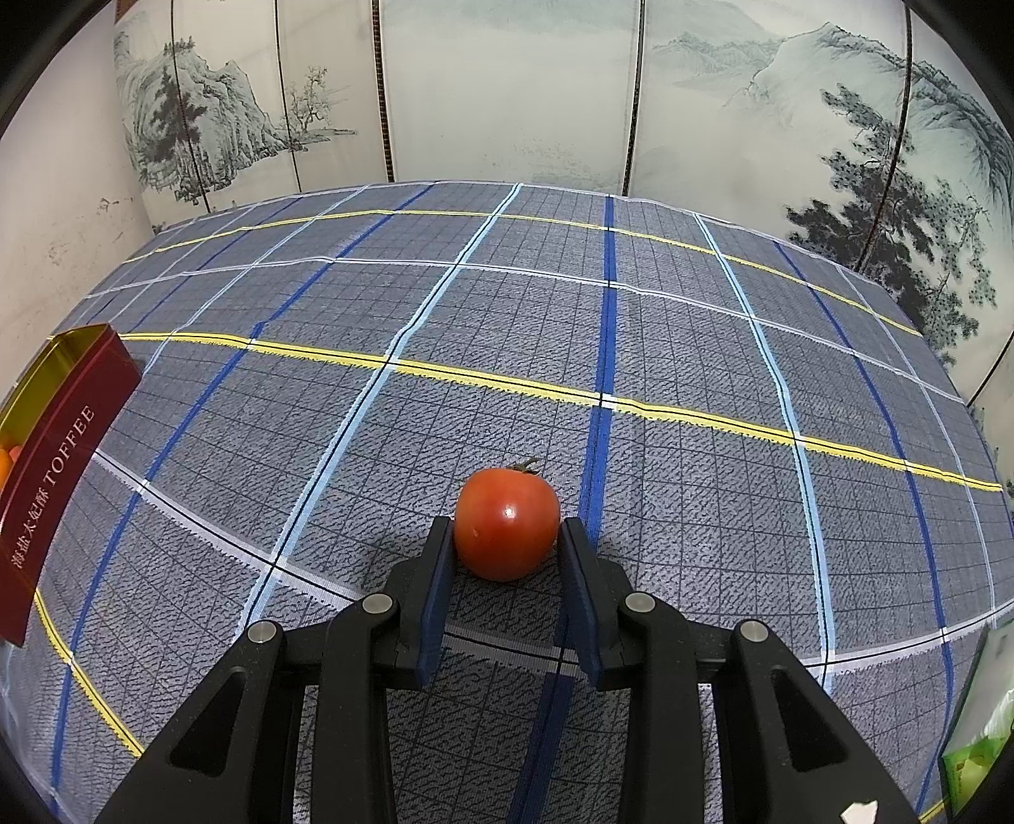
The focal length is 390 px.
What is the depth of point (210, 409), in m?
0.167
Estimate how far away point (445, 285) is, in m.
0.233
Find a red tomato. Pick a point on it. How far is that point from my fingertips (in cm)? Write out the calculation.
Where the fingertips would meet: pixel (507, 537), depth ≈ 12.9 cm
Red tomato: pixel (507, 532), depth ≈ 10.1 cm
Forward = object depth - fingertip depth = 10.1 - 12.9 = -2.8 cm
Right of the fingertips ≈ 0.0 cm
Down from the fingertips ≈ -0.9 cm
Distance = √(forward² + right² + down²) = √((-2.8)² + 0.0² + (-0.9)²) = 2.9 cm
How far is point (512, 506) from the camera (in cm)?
10.4
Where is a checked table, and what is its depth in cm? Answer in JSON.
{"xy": [697, 330], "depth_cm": 20.6}
